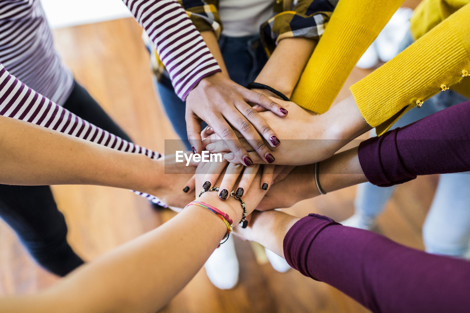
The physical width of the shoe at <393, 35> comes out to 8 centimetres.
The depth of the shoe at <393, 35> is 135 centimetres.
